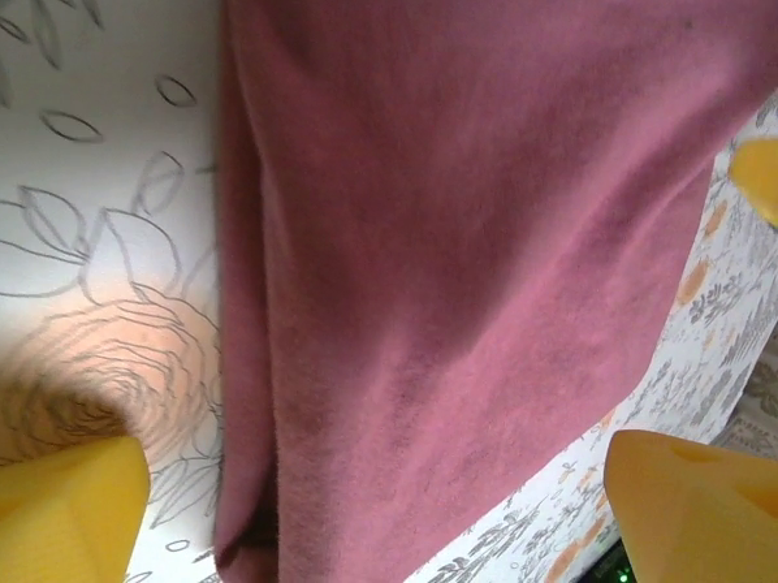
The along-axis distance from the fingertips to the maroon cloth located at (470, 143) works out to 0.034 metres.
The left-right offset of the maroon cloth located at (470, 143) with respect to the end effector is 0.019 metres right.
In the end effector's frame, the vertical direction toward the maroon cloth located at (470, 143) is up.
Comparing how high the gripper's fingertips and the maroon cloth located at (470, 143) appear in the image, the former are lower.
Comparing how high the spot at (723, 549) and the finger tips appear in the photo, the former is lower.
